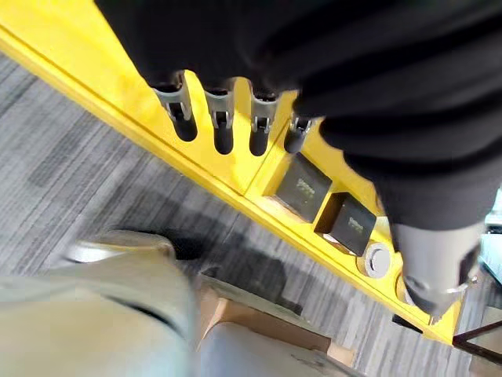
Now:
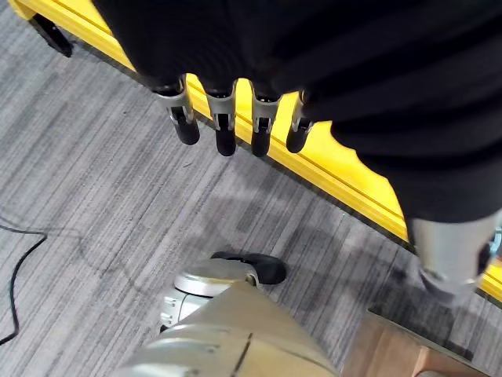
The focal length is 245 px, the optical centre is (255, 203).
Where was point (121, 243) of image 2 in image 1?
out of view
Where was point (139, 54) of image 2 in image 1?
on the gripper
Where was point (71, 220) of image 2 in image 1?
out of view
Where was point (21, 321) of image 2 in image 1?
out of view
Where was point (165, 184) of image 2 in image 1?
out of view
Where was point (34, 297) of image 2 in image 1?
out of view
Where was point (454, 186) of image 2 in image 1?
on the gripper
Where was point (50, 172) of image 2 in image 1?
out of view
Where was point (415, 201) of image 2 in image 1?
on the gripper
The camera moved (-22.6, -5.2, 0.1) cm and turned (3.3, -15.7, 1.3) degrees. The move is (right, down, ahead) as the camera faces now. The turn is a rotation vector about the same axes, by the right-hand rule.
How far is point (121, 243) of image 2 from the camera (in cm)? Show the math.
Same point in image 1: out of view, so can't triangulate
Depth: about 55.9 cm
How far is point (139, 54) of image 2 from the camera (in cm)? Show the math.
Same point in image 1: it moves with the camera, so can't triangulate
Depth: about 7.2 cm
